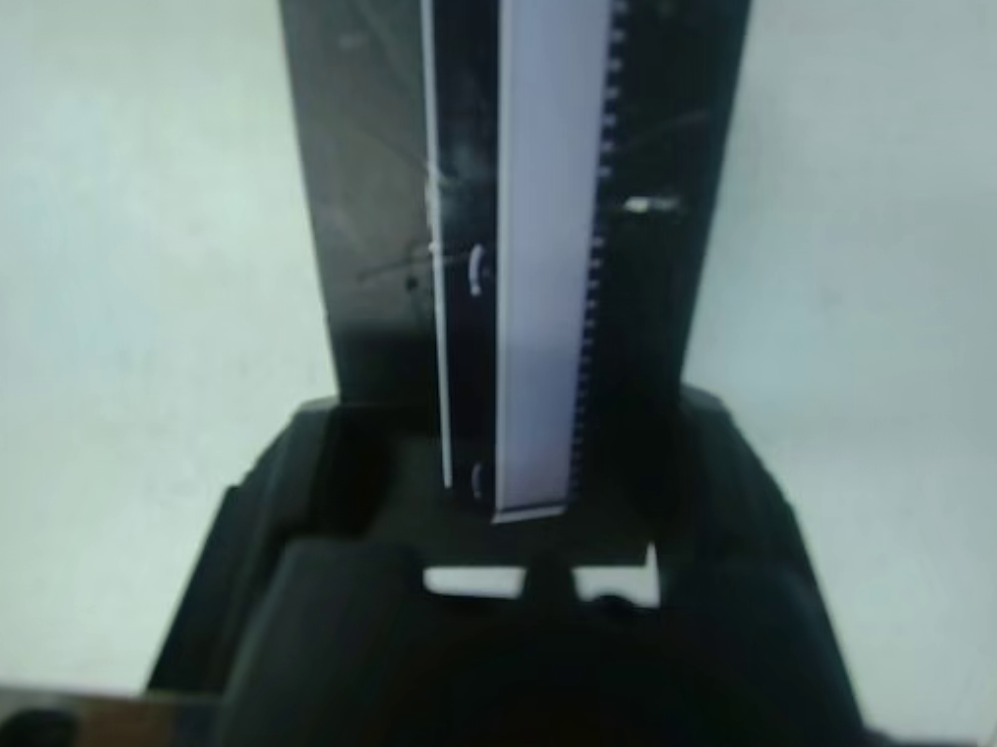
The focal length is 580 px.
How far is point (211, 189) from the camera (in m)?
0.12
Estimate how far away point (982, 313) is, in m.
0.15
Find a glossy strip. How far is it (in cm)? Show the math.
Pixel: (555, 227)
Edges: (496, 246), (592, 246)
Span in the image = 592 - 496 = 96 px
Actual span ~ 1.3 cm
Distance from the camera = focal length * actual span / span in the image = 580 * 1.3 / 96 = 7.9 cm
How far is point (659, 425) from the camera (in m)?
0.10
